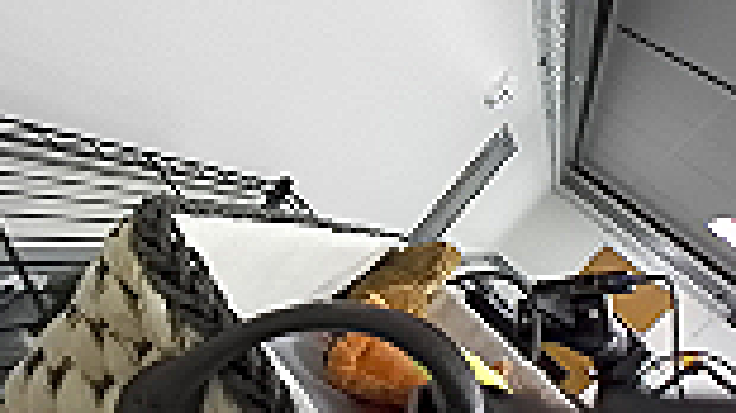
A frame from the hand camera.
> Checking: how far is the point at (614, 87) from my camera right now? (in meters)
2.44 m
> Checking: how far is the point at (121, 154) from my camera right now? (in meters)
0.63 m
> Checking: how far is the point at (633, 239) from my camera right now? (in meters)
3.85 m
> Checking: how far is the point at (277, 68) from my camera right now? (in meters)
0.75 m
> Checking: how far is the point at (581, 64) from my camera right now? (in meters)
1.85 m
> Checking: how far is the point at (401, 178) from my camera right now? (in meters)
1.44 m
